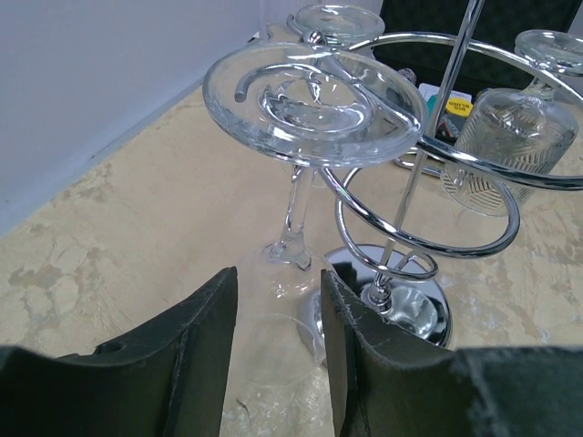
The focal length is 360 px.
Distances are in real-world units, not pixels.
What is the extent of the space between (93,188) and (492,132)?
0.439 meters

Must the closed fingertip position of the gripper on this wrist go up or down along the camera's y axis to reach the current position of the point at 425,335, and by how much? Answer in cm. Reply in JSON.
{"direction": "down", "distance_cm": 7.8}

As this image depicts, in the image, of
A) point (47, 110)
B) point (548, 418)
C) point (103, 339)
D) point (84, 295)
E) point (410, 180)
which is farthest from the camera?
point (47, 110)

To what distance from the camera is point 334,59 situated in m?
0.126

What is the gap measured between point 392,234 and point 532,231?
38.2 centimetres

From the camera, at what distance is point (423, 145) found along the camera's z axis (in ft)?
0.397

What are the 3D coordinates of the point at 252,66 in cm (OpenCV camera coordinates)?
(-1.5, -5.1, 11.7)

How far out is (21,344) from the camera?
30.6 cm

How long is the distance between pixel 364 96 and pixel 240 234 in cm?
30.6

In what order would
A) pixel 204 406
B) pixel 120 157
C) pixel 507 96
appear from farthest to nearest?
pixel 120 157 > pixel 507 96 > pixel 204 406

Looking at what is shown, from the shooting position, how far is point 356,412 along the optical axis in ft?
0.222

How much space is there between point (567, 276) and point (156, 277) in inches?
17.77

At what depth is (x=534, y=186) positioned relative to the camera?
0.122 m

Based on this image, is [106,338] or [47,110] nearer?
[106,338]

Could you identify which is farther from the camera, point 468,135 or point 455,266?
point 455,266

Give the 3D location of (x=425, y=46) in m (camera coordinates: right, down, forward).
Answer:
(0.232, -0.315, 0.636)

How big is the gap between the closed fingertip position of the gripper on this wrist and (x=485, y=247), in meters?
0.098

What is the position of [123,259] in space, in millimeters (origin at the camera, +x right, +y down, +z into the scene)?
(-184, 40, 373)

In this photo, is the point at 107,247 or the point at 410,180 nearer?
the point at 410,180

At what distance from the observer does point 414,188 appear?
0.222 meters

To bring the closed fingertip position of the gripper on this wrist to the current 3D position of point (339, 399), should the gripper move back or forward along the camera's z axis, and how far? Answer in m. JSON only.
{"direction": "back", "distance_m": 0.058}

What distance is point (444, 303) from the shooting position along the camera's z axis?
0.340 m

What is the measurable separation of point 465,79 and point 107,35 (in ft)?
1.907

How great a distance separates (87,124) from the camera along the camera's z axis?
485 millimetres

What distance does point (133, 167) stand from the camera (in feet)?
1.554

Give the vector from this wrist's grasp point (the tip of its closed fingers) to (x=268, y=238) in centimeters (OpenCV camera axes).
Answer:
(-2.5, -0.5, 25.8)

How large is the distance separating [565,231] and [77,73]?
653 millimetres
